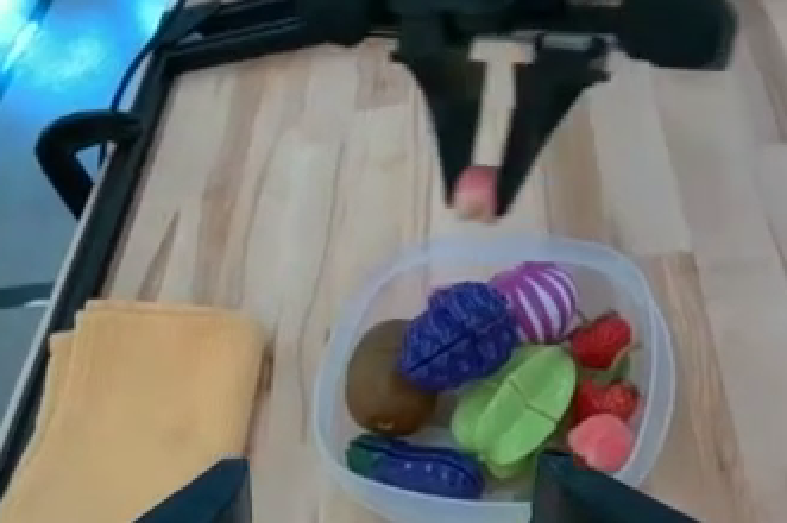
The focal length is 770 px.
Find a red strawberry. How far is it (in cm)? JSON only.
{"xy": [605, 336], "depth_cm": 39.4}
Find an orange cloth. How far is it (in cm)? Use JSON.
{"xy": [150, 383], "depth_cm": 47.1}
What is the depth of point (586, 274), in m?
0.41
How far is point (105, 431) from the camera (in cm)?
45.8
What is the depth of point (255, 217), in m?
0.58
